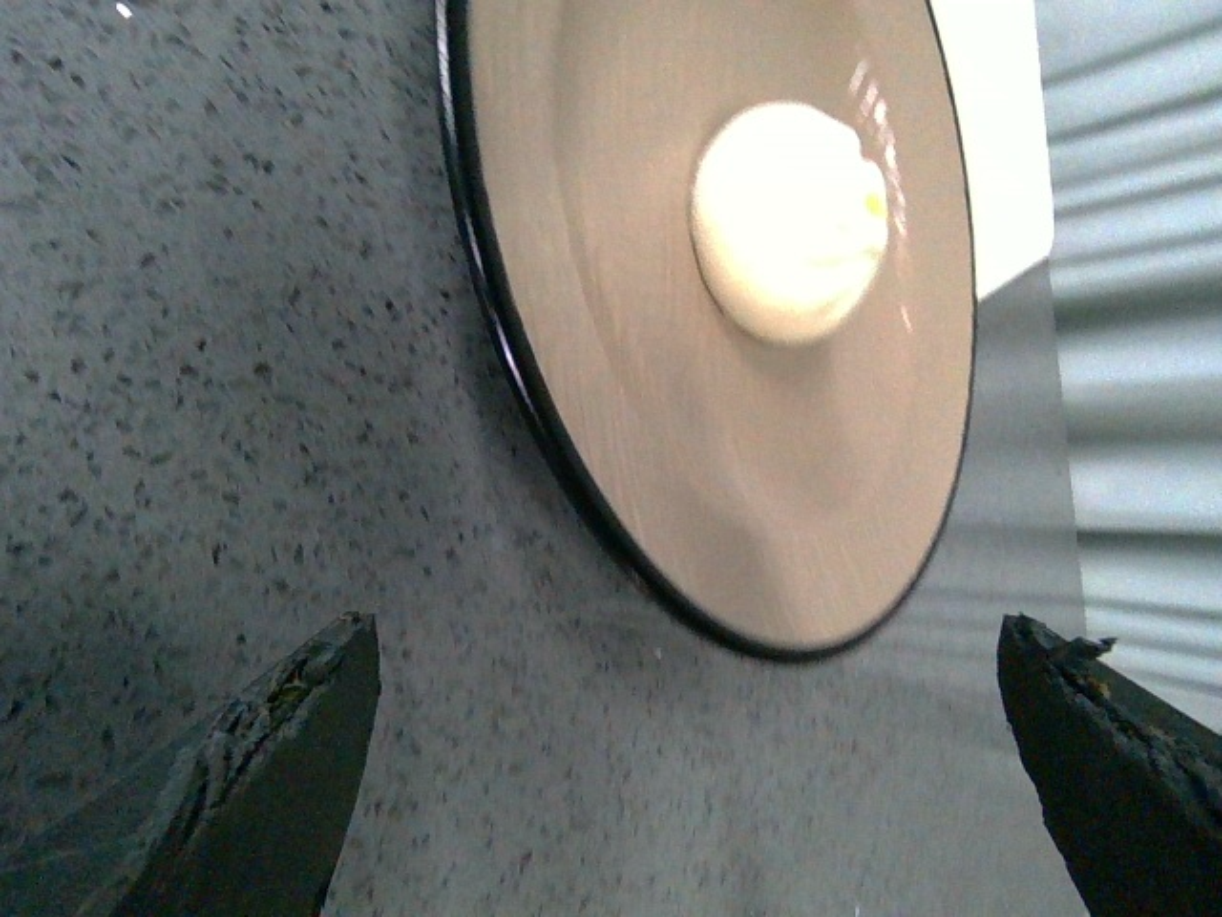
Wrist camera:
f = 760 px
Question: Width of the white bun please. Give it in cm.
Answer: 4.6 cm.

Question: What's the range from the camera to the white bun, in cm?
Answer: 17.1 cm.

